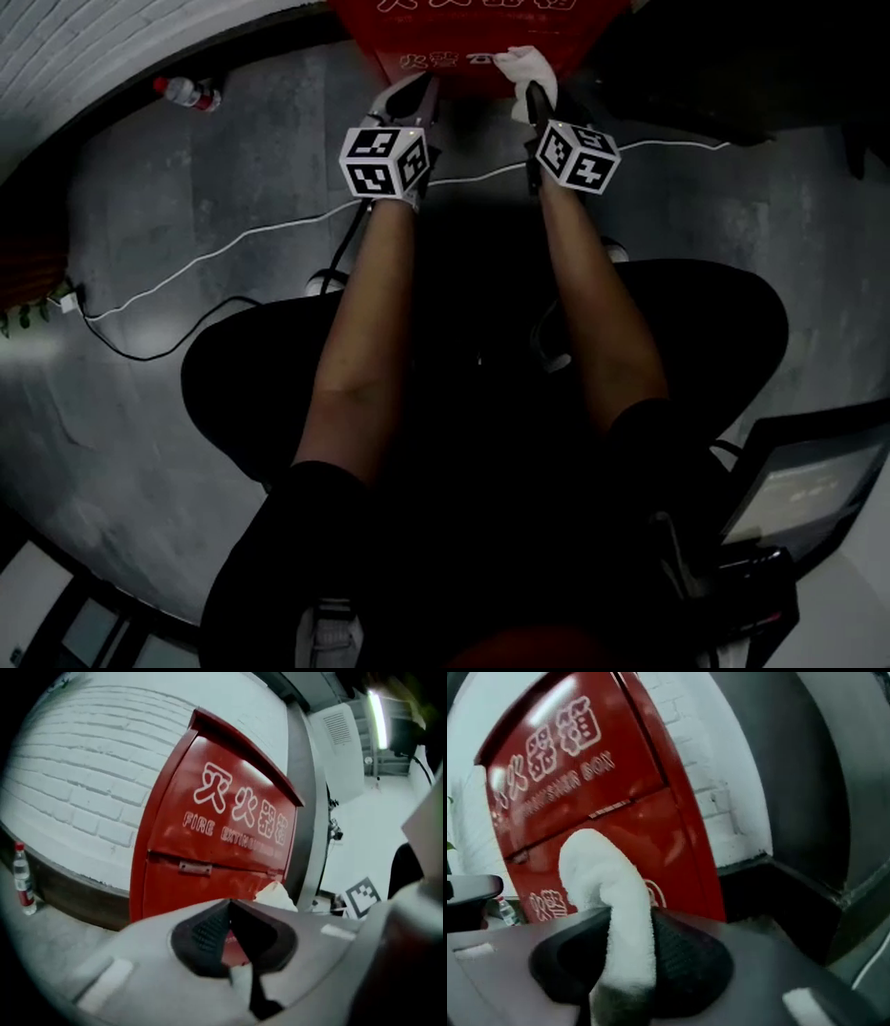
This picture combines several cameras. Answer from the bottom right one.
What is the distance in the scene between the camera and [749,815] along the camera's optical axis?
1.087 ft

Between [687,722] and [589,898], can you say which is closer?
[589,898]

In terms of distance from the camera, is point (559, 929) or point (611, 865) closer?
point (559, 929)

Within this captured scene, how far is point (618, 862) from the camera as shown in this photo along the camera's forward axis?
0.102 meters

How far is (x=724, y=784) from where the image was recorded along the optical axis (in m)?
0.322

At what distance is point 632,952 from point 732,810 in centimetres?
34.3

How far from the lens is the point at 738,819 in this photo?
1.100ft

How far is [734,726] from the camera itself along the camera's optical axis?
28.7cm

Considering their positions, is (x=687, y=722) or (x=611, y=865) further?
(x=687, y=722)

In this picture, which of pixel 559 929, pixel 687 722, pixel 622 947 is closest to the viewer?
pixel 559 929

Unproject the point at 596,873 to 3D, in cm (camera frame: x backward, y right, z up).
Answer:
(-9.9, -5.4, -2.0)

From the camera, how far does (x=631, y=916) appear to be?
0.306ft

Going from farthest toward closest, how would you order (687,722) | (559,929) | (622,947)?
1. (687,722)
2. (622,947)
3. (559,929)

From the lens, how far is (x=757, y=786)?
316 millimetres

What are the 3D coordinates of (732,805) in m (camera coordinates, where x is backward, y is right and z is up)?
(-0.330, 0.153, 0.100)

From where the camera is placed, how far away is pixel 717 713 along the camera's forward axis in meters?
0.282

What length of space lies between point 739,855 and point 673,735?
0.336m

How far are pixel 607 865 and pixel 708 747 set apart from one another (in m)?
0.366

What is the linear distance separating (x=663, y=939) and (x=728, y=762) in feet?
1.236

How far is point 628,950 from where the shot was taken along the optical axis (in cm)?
8.2

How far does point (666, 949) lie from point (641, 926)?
0.022 metres

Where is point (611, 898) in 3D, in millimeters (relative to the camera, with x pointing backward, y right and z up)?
(-97, -40, -37)
